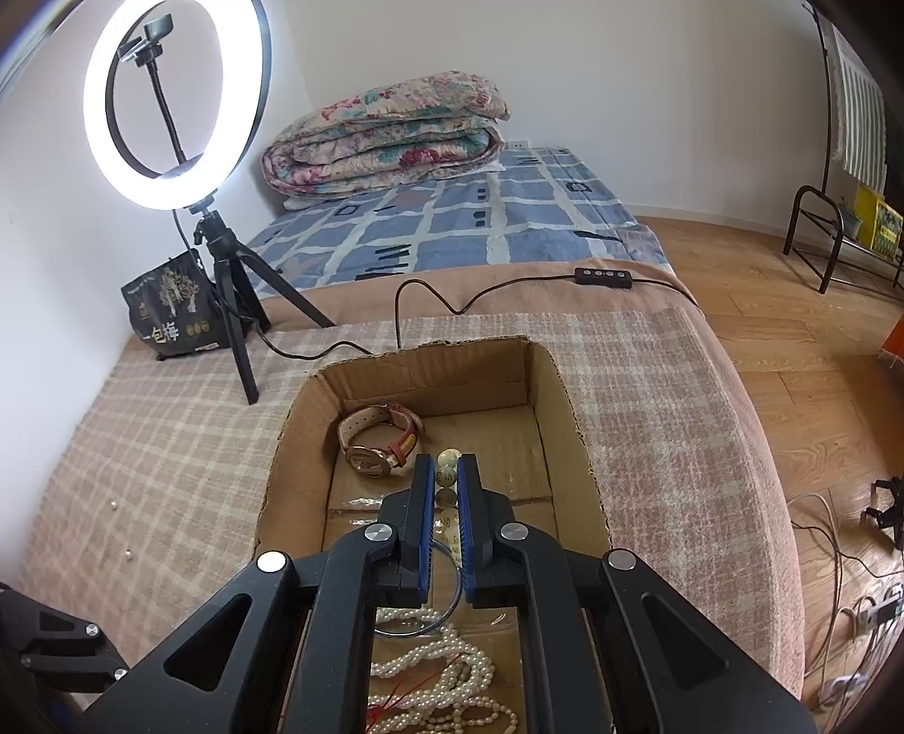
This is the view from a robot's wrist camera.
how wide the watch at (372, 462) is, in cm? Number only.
5.8
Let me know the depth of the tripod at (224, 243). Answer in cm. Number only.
27.8
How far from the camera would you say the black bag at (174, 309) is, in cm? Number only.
38.2
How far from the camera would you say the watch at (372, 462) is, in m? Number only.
0.224
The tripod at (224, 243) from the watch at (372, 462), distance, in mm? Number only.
260
